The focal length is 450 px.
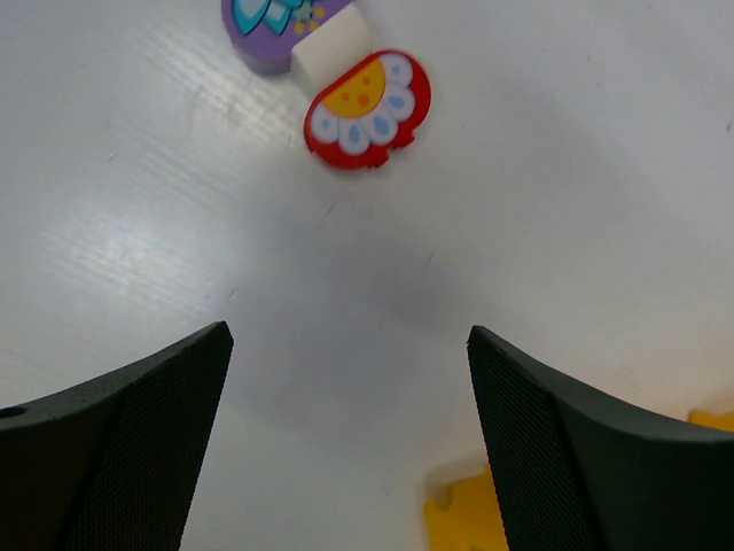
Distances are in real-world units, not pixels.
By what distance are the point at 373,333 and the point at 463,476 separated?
0.406 ft

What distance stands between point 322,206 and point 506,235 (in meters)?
0.110

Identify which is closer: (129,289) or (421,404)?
(129,289)

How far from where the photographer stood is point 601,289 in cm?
28.6

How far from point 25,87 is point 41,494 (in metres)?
0.218

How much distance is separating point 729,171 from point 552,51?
145mm

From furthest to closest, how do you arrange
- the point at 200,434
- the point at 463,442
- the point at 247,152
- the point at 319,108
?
the point at 463,442, the point at 247,152, the point at 319,108, the point at 200,434

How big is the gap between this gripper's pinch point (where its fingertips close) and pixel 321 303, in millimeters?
109

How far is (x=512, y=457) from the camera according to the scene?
0.106 m

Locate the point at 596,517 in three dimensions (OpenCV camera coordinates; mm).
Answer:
(35, 36, 67)

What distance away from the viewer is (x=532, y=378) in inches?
3.85

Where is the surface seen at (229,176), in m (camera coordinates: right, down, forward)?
(-0.070, -0.053, 0.232)

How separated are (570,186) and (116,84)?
0.251 m

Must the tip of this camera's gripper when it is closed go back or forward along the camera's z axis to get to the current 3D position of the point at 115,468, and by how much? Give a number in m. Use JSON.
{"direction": "back", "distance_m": 0.066}

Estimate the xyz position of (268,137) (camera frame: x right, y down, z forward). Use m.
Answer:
(-0.050, -0.073, 0.231)

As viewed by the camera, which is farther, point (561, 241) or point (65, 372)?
point (561, 241)

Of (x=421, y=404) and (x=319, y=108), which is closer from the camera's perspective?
(x=319, y=108)

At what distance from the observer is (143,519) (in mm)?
95

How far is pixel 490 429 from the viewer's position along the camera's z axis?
124 mm

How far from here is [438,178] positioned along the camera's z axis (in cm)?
25.1

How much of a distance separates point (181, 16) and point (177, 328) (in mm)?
157

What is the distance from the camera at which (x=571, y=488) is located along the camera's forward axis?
0.246 feet

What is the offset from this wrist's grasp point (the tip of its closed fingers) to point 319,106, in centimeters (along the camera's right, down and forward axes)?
(-1.5, -9.5, 5.2)

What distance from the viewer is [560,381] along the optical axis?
0.317ft

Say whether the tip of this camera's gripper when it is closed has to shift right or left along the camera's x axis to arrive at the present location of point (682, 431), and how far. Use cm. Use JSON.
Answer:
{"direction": "right", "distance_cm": 5.3}

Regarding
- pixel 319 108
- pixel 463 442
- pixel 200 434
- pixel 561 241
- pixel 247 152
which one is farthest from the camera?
pixel 463 442

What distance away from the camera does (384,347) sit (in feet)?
0.883
